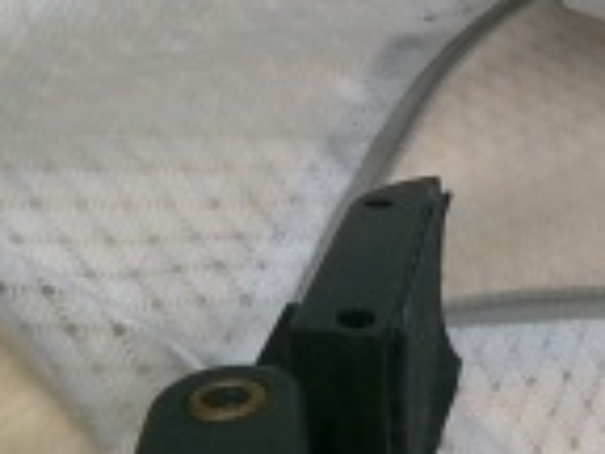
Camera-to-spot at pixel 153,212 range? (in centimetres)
It's roughly 17.3 centimetres from the lens.
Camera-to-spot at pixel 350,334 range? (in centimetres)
It's roughly 7.9 centimetres from the lens.
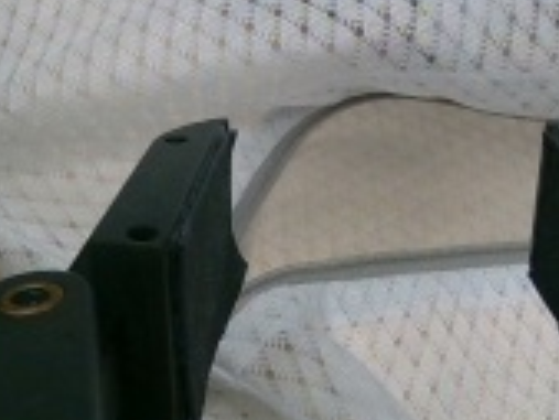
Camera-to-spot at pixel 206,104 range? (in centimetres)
It's roughly 17.8 centimetres from the lens.
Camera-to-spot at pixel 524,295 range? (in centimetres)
It's roughly 17.9 centimetres from the lens.
